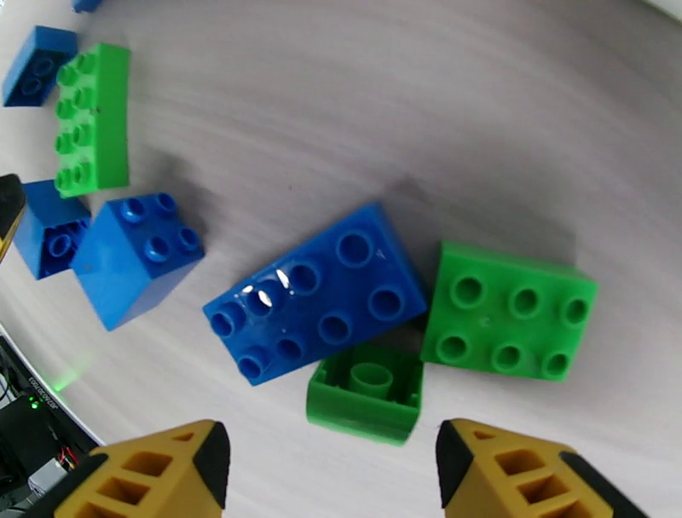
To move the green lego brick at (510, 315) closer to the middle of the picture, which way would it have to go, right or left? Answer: left
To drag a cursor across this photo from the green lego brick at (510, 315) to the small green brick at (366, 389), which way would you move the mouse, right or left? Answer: left
